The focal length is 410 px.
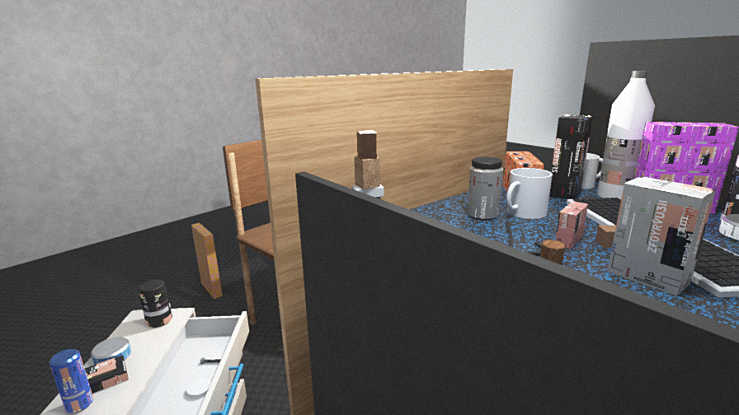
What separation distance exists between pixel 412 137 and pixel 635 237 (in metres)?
0.624

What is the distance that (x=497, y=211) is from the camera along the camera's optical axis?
924 mm

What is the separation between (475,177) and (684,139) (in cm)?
46.9

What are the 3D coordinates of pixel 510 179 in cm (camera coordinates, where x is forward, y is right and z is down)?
(94.4, 32.6, -6.4)

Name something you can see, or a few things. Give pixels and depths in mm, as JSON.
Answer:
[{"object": "block", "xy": [366, 145], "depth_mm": 744}, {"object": "jar", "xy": [485, 188], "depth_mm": 895}, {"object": "bottle", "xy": [625, 136], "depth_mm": 988}, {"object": "mug", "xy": [529, 193], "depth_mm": 911}]

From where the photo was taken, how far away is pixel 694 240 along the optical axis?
595 millimetres

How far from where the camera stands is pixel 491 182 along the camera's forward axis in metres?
0.889

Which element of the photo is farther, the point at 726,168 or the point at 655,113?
the point at 655,113

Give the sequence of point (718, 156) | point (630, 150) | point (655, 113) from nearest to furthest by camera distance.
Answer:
point (718, 156), point (630, 150), point (655, 113)

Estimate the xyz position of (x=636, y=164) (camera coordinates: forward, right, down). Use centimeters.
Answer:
(100.2, 65.3, -10.6)

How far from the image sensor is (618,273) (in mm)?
676

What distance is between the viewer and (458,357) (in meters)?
0.542

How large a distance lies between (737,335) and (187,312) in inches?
50.52

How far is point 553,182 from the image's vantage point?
1.059 metres

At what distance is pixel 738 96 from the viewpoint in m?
1.113

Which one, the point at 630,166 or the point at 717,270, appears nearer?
the point at 717,270

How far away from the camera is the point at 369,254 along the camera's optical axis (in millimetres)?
654

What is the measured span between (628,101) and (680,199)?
48.6 centimetres
